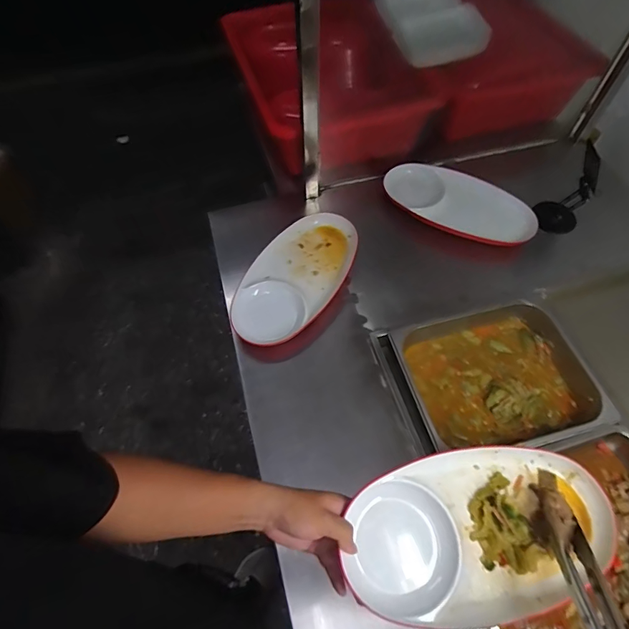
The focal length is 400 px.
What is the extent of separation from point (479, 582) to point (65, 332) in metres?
1.660

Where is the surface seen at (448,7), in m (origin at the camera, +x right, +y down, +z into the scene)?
(0.318, -0.727, 0.948)

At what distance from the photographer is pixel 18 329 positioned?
1.537 metres

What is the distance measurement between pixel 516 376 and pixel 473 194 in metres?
0.399

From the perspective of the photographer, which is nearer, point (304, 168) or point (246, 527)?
point (246, 527)

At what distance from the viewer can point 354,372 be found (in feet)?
2.365

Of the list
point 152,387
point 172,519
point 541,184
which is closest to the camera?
point 172,519

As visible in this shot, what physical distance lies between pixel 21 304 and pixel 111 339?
38.3 centimetres

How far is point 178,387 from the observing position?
4.922 feet

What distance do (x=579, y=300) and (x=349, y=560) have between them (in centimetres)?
82.6

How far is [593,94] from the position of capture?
92.9cm

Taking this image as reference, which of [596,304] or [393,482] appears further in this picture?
[596,304]

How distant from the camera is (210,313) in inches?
66.03

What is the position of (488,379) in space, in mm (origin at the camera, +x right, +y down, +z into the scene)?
(325, 121, 748)

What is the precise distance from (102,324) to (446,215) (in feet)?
4.759

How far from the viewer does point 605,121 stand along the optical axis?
1.144 meters

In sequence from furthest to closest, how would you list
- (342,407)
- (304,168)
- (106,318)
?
(106,318) → (304,168) → (342,407)

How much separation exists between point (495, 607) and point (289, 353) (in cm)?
45.8

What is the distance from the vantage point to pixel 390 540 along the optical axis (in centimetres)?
46.6

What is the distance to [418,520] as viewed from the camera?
47.8 centimetres

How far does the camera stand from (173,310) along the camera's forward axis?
1.697 metres

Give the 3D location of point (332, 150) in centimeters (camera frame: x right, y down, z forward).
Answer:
(4.2, -37.8, 92.3)

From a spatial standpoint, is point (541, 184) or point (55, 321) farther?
point (55, 321)
